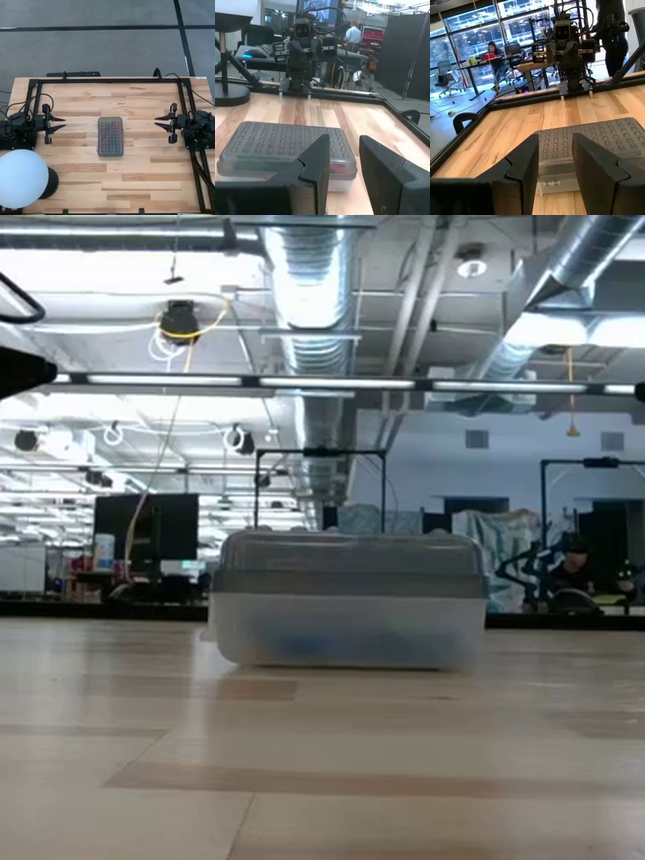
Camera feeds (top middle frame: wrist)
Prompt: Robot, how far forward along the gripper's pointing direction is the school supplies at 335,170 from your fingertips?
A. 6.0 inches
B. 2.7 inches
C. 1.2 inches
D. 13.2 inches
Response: A. 6.0 inches

